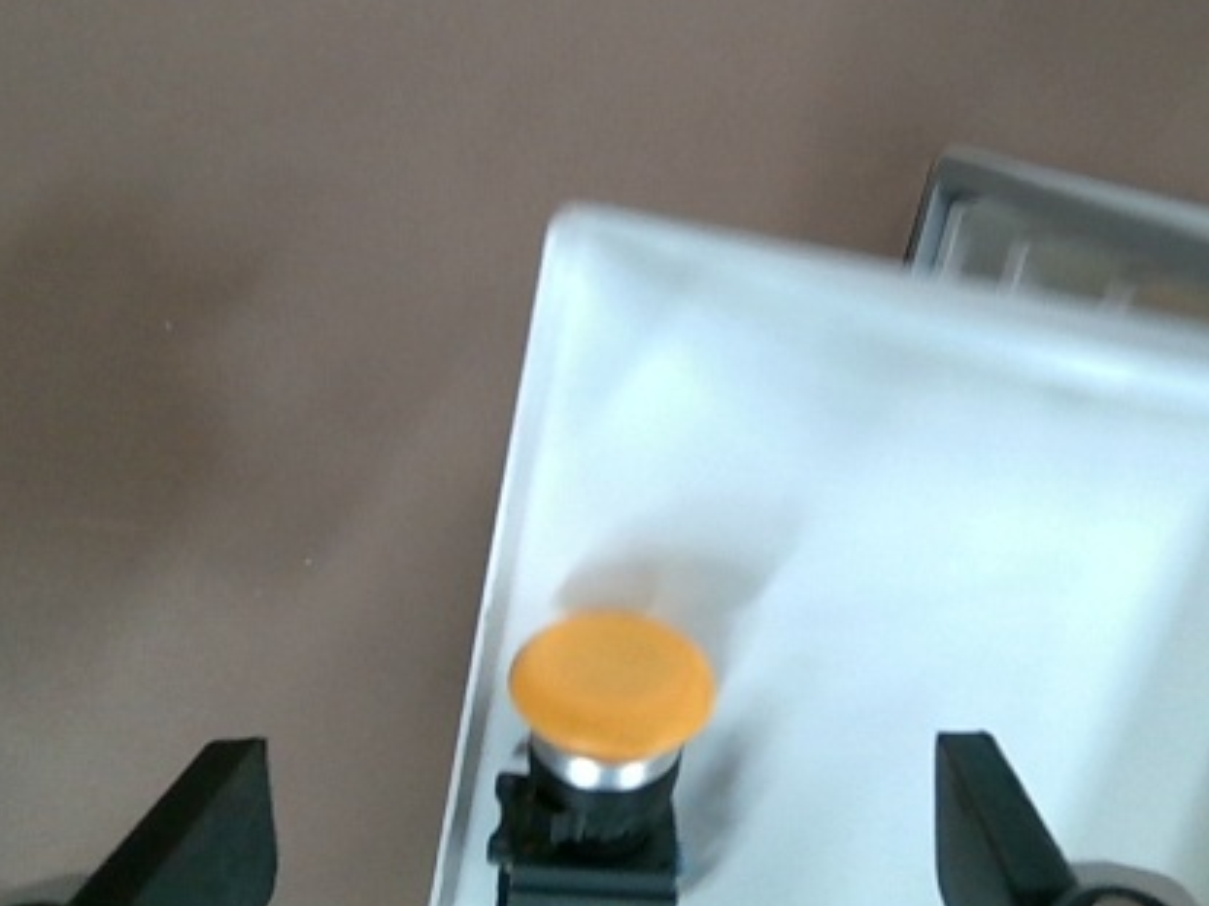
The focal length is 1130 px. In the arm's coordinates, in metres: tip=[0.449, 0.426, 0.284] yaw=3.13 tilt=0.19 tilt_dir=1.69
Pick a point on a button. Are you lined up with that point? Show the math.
Button: at (595, 811)
Spot straight below the gripper: (610, 542)
Offset right in the image ≈ -0.004 m
Offset up in the image ≈ -0.035 m
Image right, in the arm's axes = (cos(yaw), sin(yaw)) = (cos(3.13), sin(3.13)) = (-1.000, 0.012)
Image up, in the arm's axes = (-sin(yaw), cos(yaw)) = (-0.012, -1.000)
Move = offset right * image right + offset up * image up = -0.004 * (-1.000, 0.012) + (-0.035) * (-0.012, -1.000) = (0.004, 0.035) m
Target = tip + move = (0.449, 0.426) + (0.004, 0.035) = (0.453, 0.461) m
Length of the move = sqrt(0.004^2 + 0.035^2) = 0.035 m
Lined up (within 0.02 m)? 0.035 >= 0.02, so no
